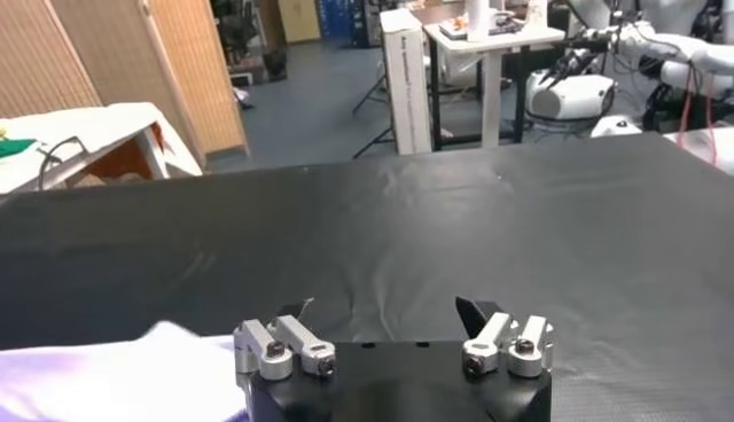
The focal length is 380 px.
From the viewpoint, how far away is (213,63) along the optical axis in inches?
96.47

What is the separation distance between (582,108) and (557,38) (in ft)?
5.012

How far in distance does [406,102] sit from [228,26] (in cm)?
543.2

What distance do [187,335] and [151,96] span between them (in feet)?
7.257

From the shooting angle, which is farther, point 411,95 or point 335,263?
point 411,95

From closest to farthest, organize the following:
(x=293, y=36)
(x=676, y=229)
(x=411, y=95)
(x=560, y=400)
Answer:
(x=560, y=400) < (x=676, y=229) < (x=411, y=95) < (x=293, y=36)

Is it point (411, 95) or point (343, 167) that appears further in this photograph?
point (411, 95)

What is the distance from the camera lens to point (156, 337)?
0.328m

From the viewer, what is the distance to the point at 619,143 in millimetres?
520

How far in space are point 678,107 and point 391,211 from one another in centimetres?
195.2

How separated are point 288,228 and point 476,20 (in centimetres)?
105.8

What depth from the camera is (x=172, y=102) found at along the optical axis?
211.1cm

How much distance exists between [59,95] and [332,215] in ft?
7.842

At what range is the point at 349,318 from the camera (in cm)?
32.9

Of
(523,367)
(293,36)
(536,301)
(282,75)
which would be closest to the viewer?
(523,367)

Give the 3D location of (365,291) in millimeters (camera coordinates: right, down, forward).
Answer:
(-4, 69, 354)

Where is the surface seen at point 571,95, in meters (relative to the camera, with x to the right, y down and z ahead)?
(1.297, -0.780, 2.400)

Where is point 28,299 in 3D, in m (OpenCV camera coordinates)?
(-0.379, 0.091, 0.416)

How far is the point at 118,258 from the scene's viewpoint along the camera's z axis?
457mm

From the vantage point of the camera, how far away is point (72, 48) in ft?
6.579

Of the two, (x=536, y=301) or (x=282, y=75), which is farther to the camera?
(x=282, y=75)

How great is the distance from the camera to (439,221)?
1.405 ft

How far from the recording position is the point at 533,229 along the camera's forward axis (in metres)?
0.393
